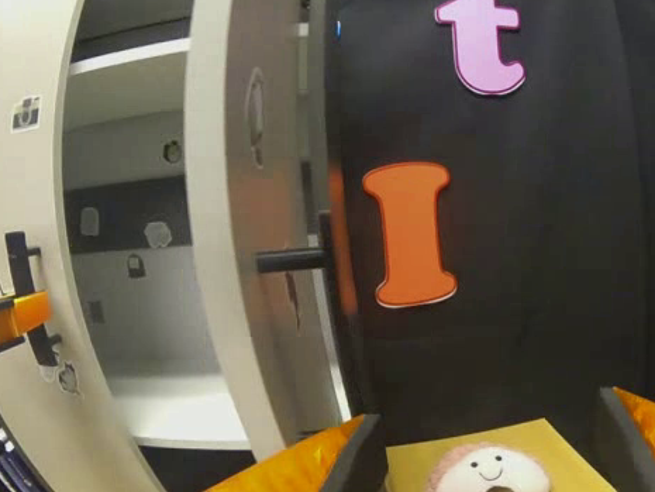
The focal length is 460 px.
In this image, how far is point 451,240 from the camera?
39.2 cm

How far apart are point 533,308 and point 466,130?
201 mm

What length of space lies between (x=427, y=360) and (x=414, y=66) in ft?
1.002

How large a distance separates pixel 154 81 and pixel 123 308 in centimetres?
17.9

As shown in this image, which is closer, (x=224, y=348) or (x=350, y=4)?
(x=224, y=348)

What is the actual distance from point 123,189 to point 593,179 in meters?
0.410

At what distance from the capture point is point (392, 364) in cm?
40.4

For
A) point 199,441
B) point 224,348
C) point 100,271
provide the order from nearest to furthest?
1. point 224,348
2. point 199,441
3. point 100,271

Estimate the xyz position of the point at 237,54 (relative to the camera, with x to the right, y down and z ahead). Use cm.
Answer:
(-1.8, -3.6, 7.1)

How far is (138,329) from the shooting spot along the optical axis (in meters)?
0.307

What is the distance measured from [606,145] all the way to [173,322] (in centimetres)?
42.4

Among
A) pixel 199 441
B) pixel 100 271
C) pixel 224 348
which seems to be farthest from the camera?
pixel 100 271

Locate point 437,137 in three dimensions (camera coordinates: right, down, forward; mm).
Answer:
(94, -109, 379)

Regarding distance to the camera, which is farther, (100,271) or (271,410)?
(100,271)

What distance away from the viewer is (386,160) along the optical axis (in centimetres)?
37.8

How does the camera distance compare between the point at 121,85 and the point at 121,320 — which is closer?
the point at 121,85

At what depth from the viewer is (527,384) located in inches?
15.69

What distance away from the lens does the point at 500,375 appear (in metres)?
0.401

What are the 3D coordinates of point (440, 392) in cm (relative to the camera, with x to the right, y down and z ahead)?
(10.0, 16.2, 40.6)

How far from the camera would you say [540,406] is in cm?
39.9

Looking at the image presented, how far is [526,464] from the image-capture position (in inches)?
10.28

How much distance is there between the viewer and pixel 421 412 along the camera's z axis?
0.408 m

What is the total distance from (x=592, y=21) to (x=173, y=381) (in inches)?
20.83
